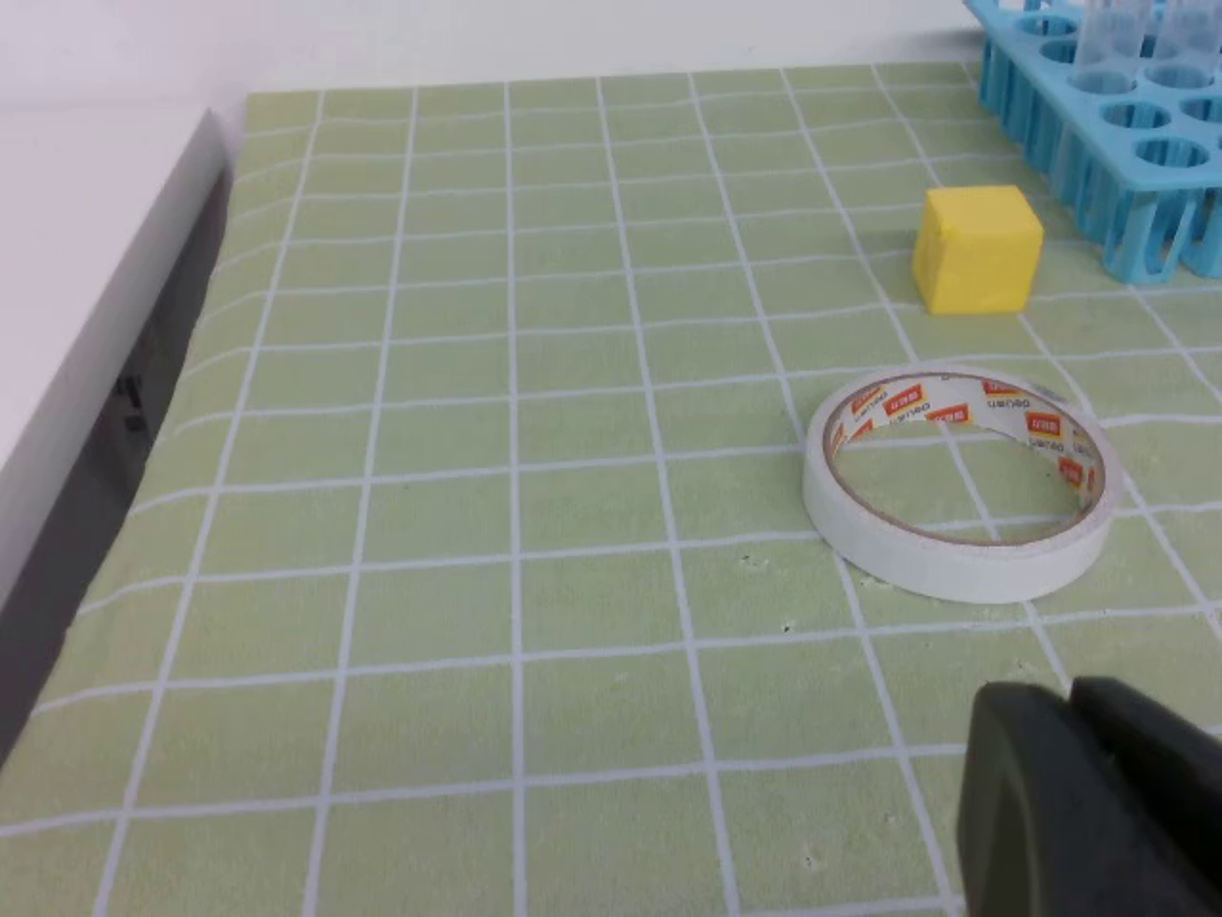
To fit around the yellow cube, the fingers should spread 1.9 inches.
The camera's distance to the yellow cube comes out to 17.3 inches.
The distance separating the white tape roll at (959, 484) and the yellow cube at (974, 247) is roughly 4.3 inches.
